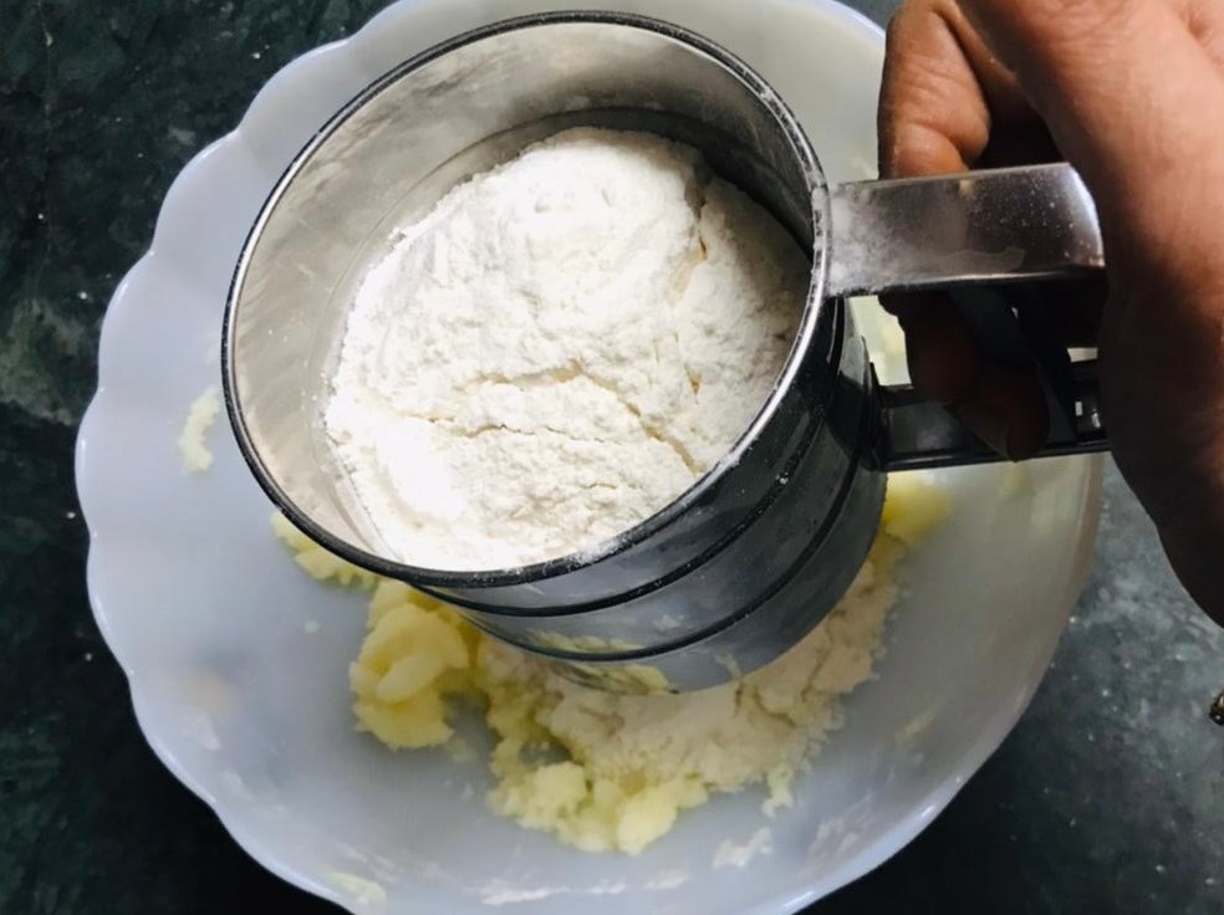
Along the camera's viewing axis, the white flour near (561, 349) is 33 cm out.
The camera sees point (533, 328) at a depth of 33 cm.
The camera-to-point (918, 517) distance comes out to 38 cm.
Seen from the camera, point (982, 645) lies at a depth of 37 cm.
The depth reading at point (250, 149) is 41 cm.
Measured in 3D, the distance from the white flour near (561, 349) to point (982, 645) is 11 cm.
